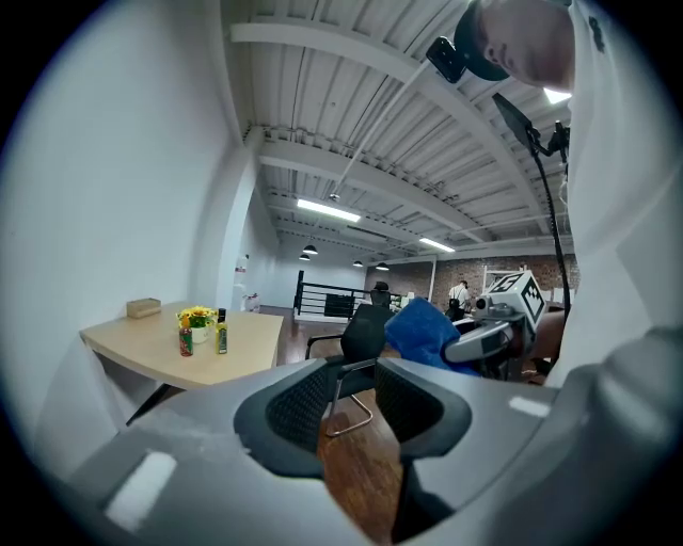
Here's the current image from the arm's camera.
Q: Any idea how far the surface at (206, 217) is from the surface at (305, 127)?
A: 1.6 metres
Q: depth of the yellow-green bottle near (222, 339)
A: 0.6 metres
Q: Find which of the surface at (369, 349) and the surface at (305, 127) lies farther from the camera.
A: the surface at (305, 127)
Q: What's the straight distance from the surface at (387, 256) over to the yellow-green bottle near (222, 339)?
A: 5.5 metres
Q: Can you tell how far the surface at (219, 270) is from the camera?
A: 1.5 metres
